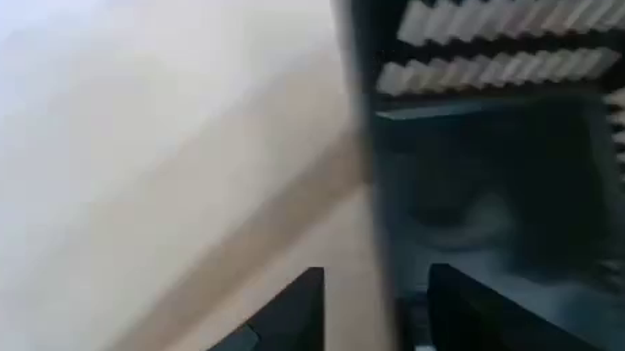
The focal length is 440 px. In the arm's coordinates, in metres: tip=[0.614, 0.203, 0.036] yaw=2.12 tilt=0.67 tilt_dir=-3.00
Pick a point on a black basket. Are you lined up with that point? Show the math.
Black basket: at (533, 167)
Spot straight below the gripper: (333, 291)
Offset right in the picture ≈ 0.073 m
Offset up in the picture ≈ 0.044 m
Picture right, in the arm's axes = (cos(yaw), sin(yaw)) = (cos(2.12), sin(2.12)) = (-0.522, 0.853)
Picture up, in the arm's axes = (-sin(yaw), cos(yaw)) = (-0.853, -0.522)
Move = offset right · picture right + offset up · picture up = 0.073 · (-0.522, 0.853) + 0.044 · (-0.853, -0.522) = (-0.076, 0.039) m
Goal = tip + move = (0.614, 0.203) + (-0.076, 0.039) = (0.538, 0.242) m
Distance to move = √((-0.076)² + 0.039²) = 0.085 m
Lined up (within 0.02 m)? 0.085 ≥ 0.02, so no
